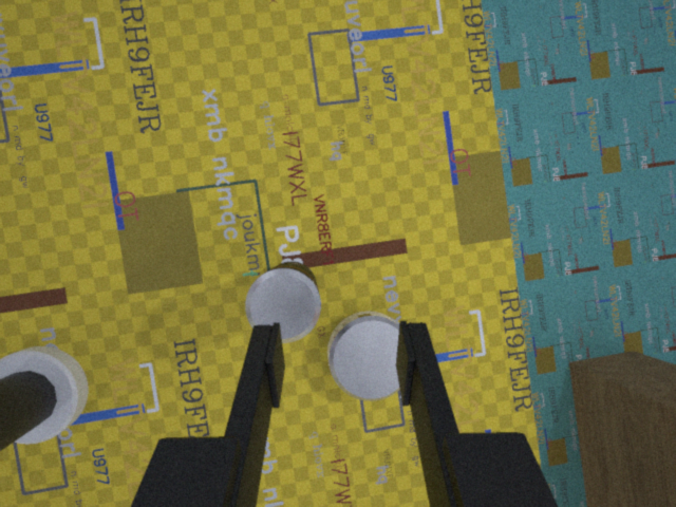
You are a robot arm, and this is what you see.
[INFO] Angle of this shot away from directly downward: 5°
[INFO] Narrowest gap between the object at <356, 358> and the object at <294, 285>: 3.7 cm
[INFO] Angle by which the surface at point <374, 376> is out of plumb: 90°
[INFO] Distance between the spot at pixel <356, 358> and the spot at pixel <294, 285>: 14.0 cm
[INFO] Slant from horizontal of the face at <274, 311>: 0°
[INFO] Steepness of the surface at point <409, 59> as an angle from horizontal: 0°
